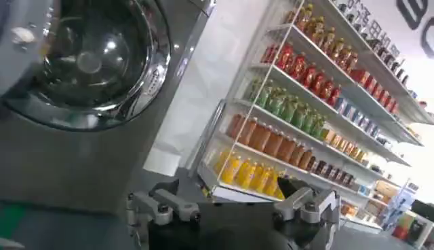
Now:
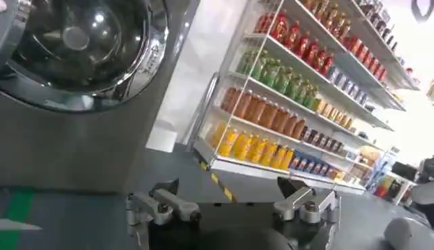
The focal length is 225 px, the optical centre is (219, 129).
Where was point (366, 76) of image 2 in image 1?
[376, 108]
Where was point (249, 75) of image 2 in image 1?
[254, 103]
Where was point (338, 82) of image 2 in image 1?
[347, 113]
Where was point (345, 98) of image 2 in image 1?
[355, 130]
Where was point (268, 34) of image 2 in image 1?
[273, 64]
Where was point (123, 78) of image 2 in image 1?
[125, 99]
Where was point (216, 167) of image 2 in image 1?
[218, 194]
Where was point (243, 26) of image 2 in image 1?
[250, 56]
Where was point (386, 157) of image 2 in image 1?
[403, 194]
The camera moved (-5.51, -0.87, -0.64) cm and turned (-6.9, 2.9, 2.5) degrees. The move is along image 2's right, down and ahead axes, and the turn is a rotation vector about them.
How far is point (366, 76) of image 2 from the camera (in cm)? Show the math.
In image 1: (376, 108)
Lens distortion: small
Corrected for the turn = (376, 108) rotated by (6.9, -2.9, -2.5) degrees = (361, 75)
Shift in x = 361 - 366 = -5 px, too small to triangulate
Estimated depth ≈ 226.0 cm
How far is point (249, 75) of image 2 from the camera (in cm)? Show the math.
In image 1: (254, 103)
Lens distortion: small
Corrected for the turn = (254, 103) rotated by (6.9, -2.9, -2.5) degrees = (241, 74)
Shift in x = 241 - 249 = -8 px, too small to triangulate
Estimated depth ≈ 155.4 cm
